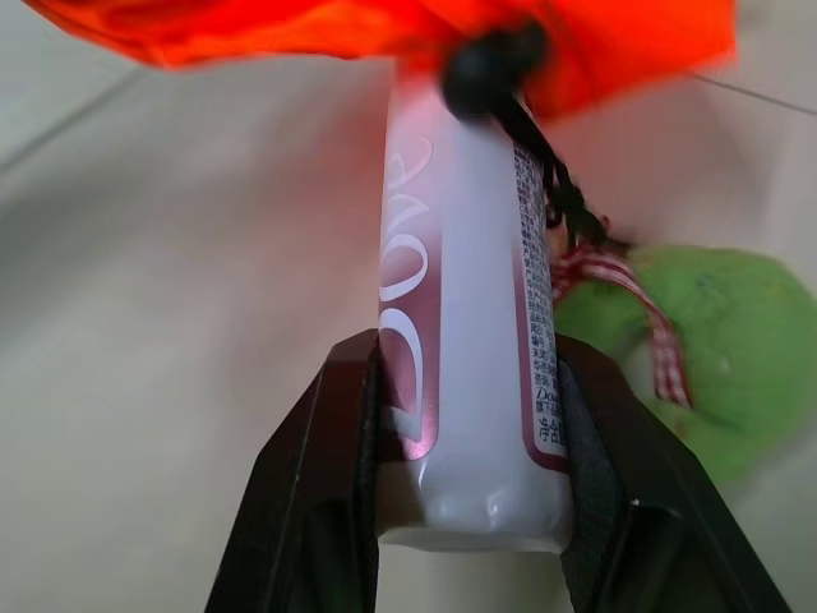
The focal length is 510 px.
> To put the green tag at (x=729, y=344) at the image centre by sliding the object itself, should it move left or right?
Left
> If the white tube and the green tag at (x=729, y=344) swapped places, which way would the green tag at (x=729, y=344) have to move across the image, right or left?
Left
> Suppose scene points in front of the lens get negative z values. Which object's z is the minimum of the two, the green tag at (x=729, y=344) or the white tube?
The green tag
